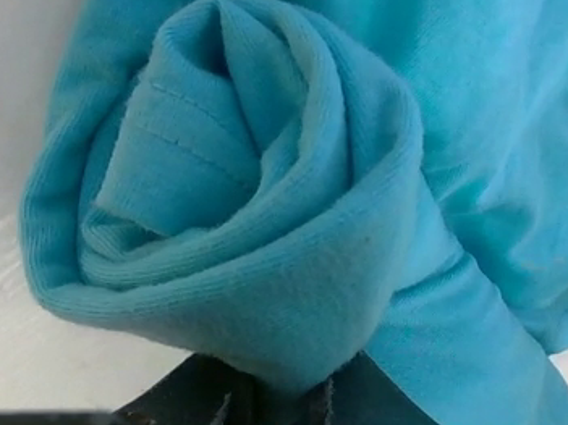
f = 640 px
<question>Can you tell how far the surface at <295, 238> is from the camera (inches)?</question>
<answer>3.6 inches.</answer>
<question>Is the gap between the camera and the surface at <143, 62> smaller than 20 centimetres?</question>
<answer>Yes.</answer>
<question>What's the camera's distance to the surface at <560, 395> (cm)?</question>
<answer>22.1 centimetres.</answer>
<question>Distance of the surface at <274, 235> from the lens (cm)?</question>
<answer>9.4 centimetres.</answer>
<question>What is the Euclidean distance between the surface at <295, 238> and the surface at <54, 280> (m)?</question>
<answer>0.046 metres.</answer>
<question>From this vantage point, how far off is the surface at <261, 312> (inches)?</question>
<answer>3.6 inches.</answer>
